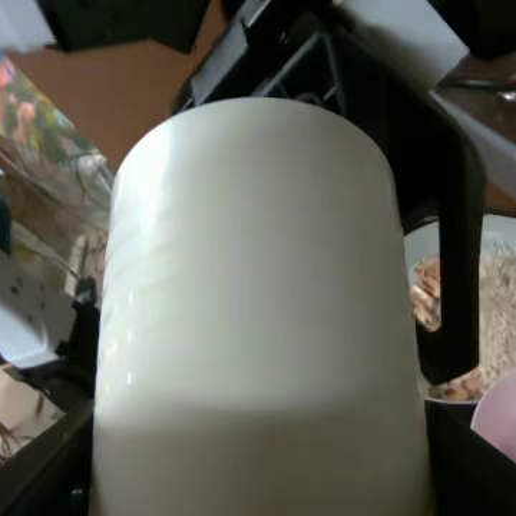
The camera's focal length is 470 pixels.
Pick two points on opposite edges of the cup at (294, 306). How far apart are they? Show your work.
Real size ≈ 5.9 cm
Endpoints: (102, 306), (409, 306)
Size in pixels = 409 − 102 = 307 px
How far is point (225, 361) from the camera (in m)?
0.072
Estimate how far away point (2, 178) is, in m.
2.403
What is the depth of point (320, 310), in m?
0.077
